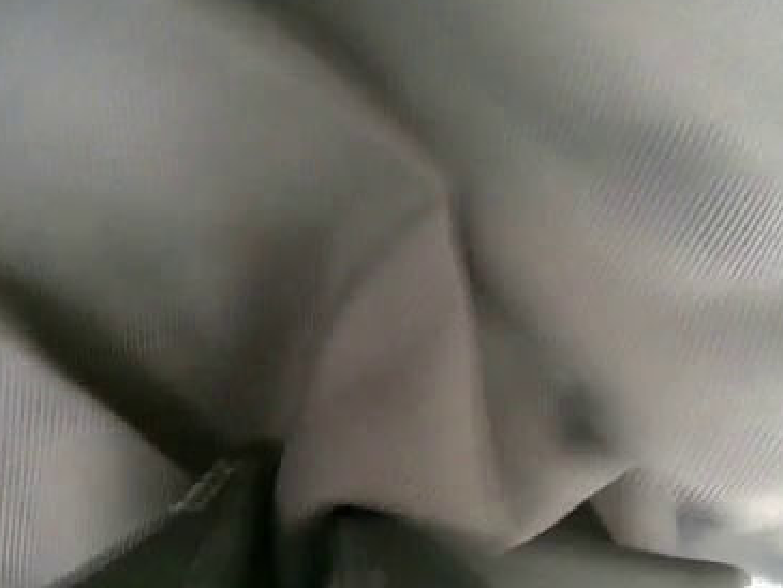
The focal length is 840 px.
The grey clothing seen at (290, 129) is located 61 mm from the end effector's fingertips.
